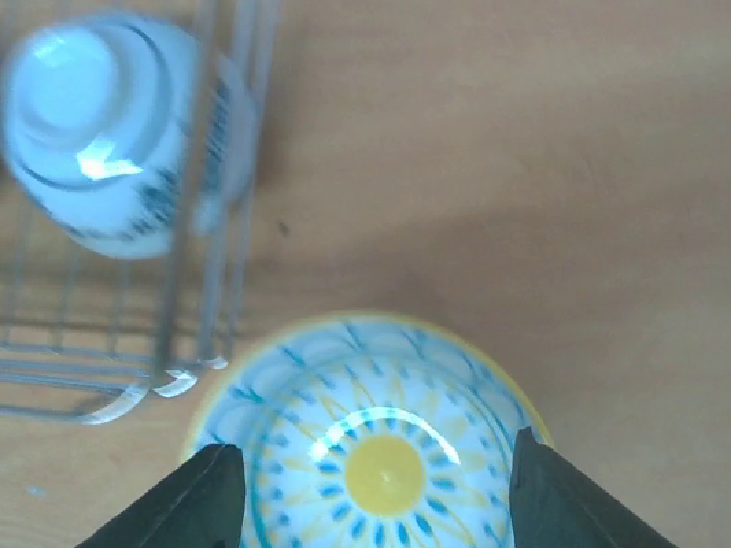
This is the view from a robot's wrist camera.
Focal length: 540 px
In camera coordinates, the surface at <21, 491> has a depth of 275 millimeters.
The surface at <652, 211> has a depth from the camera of 254 millimeters.
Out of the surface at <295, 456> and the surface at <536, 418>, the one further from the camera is the surface at <295, 456>.
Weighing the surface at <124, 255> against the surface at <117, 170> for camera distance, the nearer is the surface at <117, 170>.
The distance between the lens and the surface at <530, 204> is 263 millimeters.
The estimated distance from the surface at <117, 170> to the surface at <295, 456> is 133 millimeters.
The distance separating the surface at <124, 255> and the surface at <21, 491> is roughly 138 millimeters.
